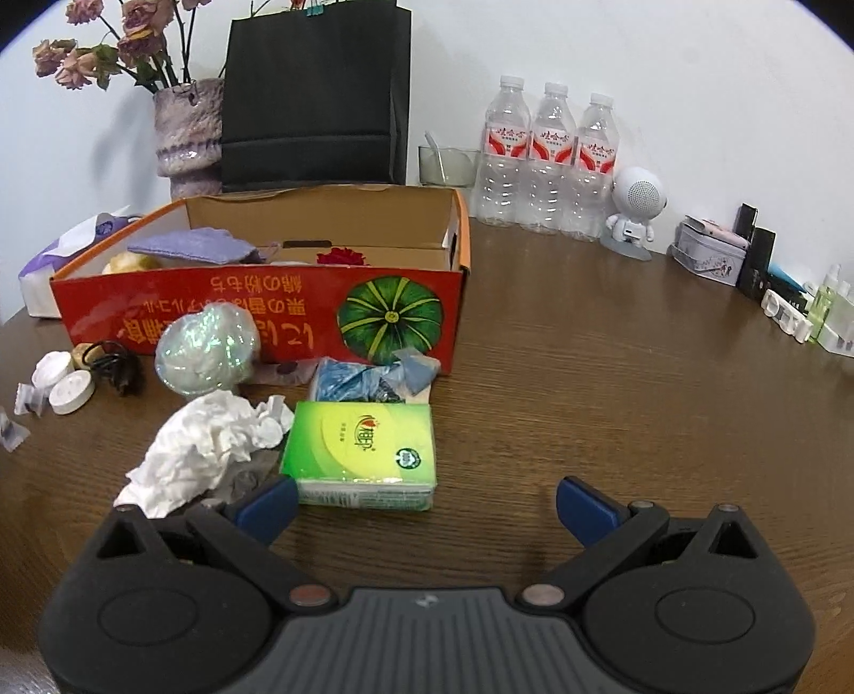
Query: In a swap of the shiny ball and the blue packet at [369, 379], is the shiny ball's trip across the image toward the right or left?
Result: right
Query: To find the green tissue pack in the image after spotting the shiny ball, should I look left or right?
Result: right
